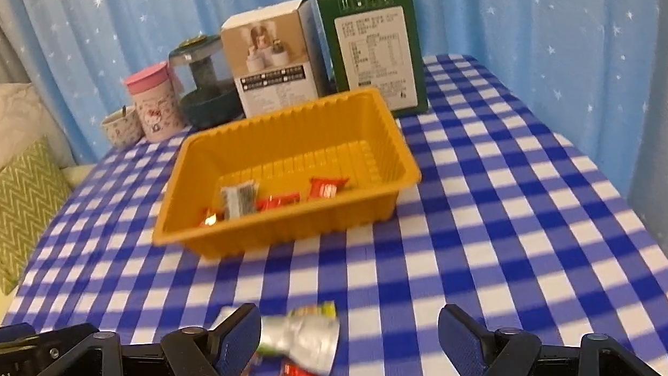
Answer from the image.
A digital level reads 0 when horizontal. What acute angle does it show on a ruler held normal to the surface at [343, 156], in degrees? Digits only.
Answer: 86
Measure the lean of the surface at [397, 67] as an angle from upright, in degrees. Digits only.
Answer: 2
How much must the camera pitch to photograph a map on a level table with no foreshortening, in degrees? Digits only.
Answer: 55
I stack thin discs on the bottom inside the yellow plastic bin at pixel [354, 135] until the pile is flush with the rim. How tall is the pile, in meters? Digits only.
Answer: 0.065
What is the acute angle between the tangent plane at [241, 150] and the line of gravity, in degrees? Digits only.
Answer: 11
